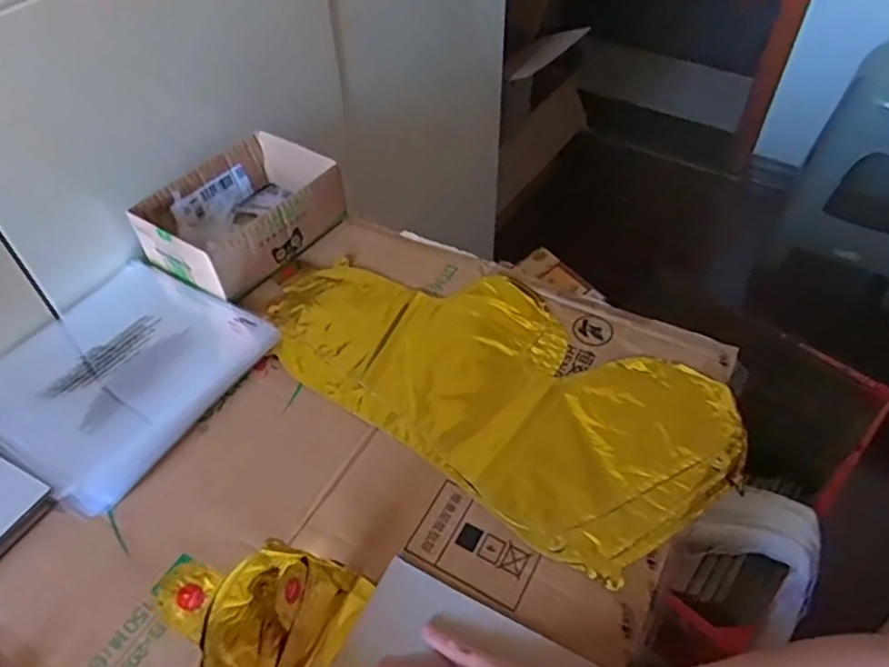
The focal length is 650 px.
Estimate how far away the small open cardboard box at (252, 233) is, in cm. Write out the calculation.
Edges: (157, 267), (334, 160)
Physical span ≈ 21.7 cm
Apparent span = √((334 - 157)² + (267 - 160)²) = 207 px
Depth = focal length · physical span / apparent span = 650 · 21.7 / 207 = 68.1 cm
